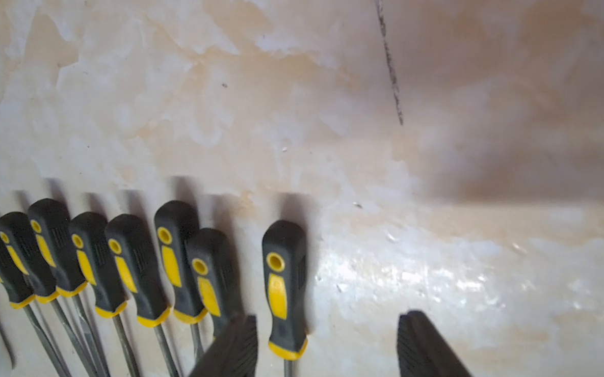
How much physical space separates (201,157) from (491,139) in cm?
11.6

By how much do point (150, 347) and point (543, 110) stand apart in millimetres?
248

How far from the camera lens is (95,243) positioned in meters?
0.201

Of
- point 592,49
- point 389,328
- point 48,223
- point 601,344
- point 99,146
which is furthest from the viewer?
point 48,223

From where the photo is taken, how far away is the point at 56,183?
0.215m

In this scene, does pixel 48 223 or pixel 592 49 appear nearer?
pixel 592 49

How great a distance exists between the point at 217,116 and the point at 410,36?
0.269 feet

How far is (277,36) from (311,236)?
0.246 feet

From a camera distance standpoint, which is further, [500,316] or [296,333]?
[296,333]

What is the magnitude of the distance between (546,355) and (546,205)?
0.054 meters

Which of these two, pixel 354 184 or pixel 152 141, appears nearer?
pixel 354 184

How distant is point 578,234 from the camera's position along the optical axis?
100 mm

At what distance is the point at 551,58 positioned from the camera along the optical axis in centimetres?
8.5

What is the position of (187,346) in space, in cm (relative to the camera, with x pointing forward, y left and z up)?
(22.0, 6.7, -8.6)

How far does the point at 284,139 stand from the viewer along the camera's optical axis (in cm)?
13.3

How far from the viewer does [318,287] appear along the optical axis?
0.510 ft

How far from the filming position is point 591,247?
0.100 metres

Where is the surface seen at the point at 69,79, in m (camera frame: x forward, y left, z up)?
(0.174, 0.115, 0.052)

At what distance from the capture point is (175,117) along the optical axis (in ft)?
0.501

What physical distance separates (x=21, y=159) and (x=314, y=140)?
0.660 ft

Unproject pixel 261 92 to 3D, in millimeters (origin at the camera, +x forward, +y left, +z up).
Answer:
(129, 15, 35)

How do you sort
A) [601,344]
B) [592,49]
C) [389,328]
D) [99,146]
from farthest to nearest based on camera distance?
1. [99,146]
2. [389,328]
3. [601,344]
4. [592,49]

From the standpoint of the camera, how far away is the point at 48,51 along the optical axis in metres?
0.173
